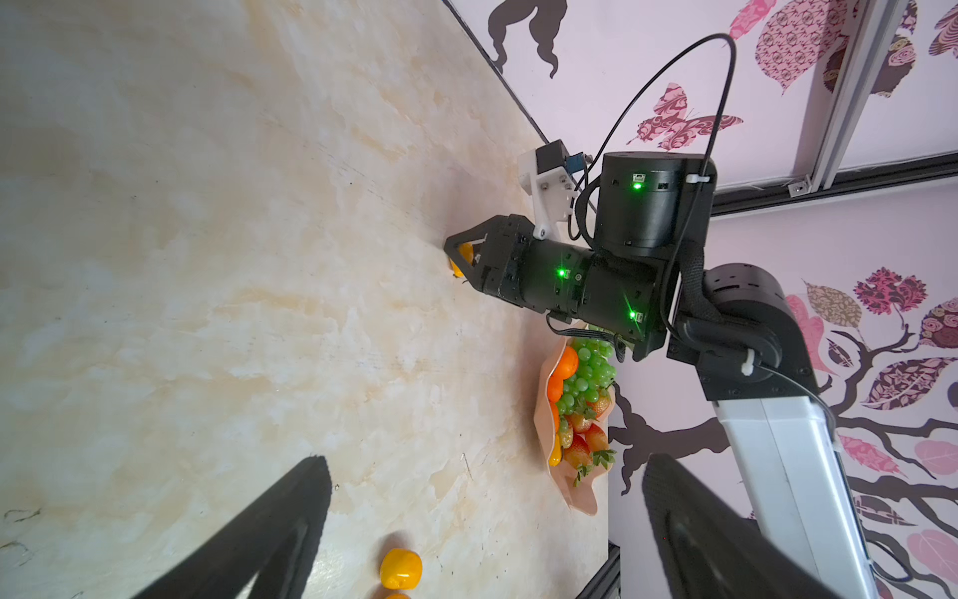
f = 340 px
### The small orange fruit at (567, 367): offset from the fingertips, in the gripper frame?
Right 114mm, down 203mm and forward 293mm

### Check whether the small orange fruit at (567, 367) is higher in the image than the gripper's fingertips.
Yes

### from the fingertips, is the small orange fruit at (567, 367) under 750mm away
Yes

